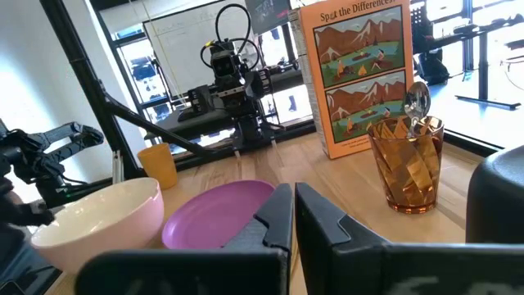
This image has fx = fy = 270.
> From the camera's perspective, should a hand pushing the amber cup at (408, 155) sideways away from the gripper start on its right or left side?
Left.
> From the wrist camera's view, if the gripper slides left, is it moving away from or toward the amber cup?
Away from.
